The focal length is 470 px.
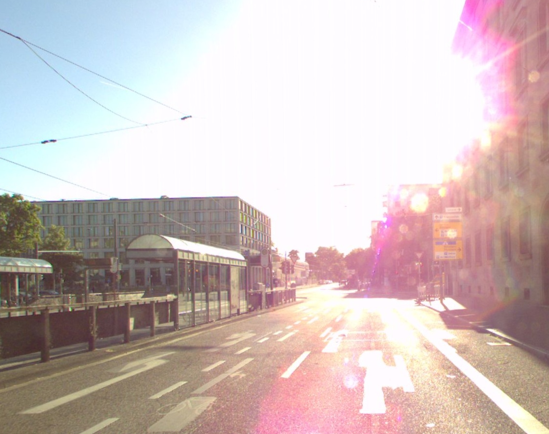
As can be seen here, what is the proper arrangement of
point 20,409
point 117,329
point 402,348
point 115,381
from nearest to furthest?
point 20,409 < point 115,381 < point 402,348 < point 117,329

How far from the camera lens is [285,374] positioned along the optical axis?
25.3ft

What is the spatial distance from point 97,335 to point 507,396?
8.91 metres

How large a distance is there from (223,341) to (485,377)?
765 cm

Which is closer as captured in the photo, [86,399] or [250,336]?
[86,399]

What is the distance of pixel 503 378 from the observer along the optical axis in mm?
6498

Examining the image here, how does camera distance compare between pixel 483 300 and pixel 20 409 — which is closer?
pixel 20 409

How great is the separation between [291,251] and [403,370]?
36.2m

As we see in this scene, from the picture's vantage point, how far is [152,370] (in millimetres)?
8581

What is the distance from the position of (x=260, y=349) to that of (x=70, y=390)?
4369 mm

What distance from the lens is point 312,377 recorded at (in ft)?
24.1

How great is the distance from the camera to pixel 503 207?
80.8 feet

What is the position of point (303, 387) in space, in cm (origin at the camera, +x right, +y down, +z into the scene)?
(43, 245, 670)

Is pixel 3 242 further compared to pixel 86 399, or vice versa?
pixel 3 242

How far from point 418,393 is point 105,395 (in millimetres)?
4303

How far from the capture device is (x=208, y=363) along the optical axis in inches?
360

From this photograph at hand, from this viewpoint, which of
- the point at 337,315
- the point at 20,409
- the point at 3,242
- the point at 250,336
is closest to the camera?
the point at 20,409

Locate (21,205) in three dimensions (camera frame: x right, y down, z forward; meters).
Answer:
(-37.54, -1.12, 82.94)

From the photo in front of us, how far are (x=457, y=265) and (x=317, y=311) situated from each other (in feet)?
66.2

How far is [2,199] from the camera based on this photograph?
263ft

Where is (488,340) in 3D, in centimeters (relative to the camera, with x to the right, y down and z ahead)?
(551, 308, 1109)

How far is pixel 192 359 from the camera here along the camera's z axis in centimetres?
972

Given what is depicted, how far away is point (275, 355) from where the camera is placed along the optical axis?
974 centimetres
